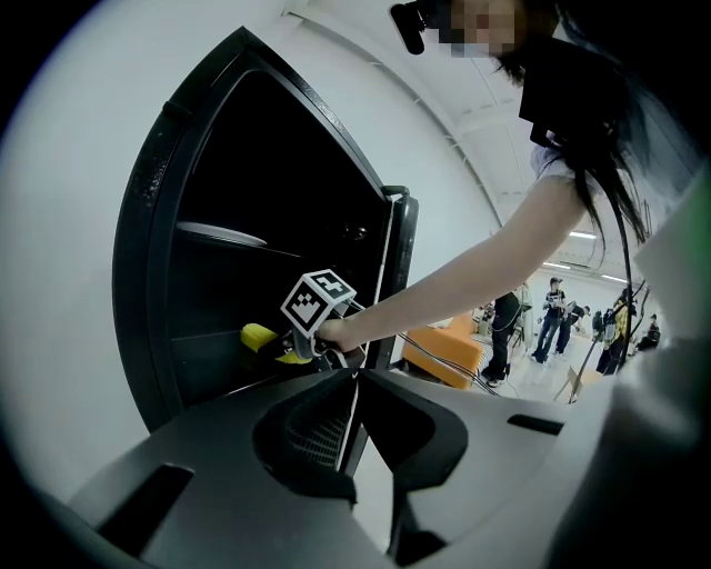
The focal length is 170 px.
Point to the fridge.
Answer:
(154, 267)

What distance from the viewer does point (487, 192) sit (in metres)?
2.137

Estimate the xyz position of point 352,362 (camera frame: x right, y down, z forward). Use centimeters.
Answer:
(-0.6, 13.2, 26.8)

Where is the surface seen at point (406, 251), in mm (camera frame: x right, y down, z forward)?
(108, -73, 353)

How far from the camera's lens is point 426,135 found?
49.04 inches

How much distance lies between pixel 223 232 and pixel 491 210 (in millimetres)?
3875

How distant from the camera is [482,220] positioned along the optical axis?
2.276 m

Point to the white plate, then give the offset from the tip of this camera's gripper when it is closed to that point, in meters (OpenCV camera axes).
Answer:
(220, 235), offset (-0.197, -0.123, 0.081)

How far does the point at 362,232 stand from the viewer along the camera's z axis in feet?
1.149

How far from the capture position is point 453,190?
5.324ft

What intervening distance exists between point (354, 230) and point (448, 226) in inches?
67.19

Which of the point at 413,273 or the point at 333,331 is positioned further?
the point at 413,273

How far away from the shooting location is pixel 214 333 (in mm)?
336

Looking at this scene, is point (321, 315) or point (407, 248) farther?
point (407, 248)

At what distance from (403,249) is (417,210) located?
99 mm

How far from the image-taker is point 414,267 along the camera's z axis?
1403mm

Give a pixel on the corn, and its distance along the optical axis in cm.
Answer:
[262,337], 29.7 cm

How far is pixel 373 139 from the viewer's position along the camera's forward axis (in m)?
0.958

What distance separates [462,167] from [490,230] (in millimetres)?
1536

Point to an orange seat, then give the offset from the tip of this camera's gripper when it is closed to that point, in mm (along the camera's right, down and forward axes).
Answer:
(443, 346), offset (766, 488, 1229)

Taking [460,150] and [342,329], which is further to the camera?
[460,150]
